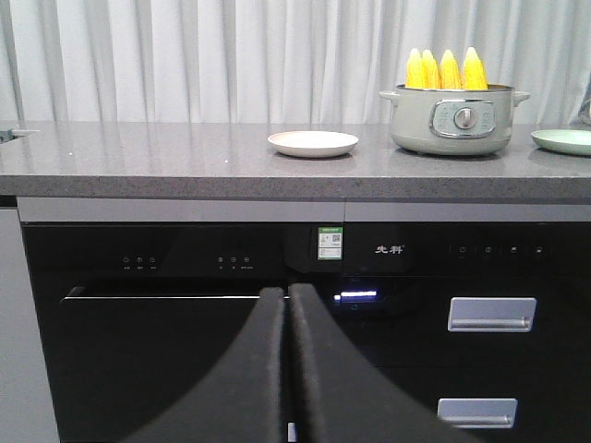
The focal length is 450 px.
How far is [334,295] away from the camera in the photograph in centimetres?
88.0

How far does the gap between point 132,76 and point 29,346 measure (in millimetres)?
808

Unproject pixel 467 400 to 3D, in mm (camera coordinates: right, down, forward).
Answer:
(380, 408, 954)

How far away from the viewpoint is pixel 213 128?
1.282 metres

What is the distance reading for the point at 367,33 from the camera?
1312 mm

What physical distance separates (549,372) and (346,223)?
20.90 inches

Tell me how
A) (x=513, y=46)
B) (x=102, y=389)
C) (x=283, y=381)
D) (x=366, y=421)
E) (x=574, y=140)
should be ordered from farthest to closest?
(x=513, y=46)
(x=574, y=140)
(x=102, y=389)
(x=283, y=381)
(x=366, y=421)

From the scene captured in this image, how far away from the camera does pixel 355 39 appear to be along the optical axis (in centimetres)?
132.9

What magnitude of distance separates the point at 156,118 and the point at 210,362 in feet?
2.600

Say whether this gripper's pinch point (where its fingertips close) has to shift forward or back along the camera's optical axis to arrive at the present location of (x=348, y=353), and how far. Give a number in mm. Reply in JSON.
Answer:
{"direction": "back", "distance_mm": 37}

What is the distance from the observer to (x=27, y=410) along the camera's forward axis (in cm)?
95.8

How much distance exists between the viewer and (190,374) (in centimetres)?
93.0

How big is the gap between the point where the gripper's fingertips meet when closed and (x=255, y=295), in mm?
758

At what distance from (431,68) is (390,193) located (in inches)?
15.31

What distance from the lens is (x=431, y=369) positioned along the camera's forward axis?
932 mm

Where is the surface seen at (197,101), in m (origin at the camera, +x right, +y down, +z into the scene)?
(-0.267, -0.314, 1.398)

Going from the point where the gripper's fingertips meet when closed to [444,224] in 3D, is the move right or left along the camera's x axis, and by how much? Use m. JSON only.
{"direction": "right", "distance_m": 0.291}

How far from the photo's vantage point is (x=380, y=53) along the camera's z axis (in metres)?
1.320

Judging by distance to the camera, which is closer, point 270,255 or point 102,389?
point 270,255

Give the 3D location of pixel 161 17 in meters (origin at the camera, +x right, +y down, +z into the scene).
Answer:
(-0.351, -0.532, 1.308)

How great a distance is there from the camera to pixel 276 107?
1.396 m

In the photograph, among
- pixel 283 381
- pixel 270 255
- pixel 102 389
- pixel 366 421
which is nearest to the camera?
pixel 366 421

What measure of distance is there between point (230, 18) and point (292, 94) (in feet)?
0.909

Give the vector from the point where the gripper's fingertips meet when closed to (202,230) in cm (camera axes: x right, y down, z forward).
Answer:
(-15.0, 1.9, 71.7)

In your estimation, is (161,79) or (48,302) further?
(161,79)

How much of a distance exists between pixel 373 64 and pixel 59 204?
3.034 ft
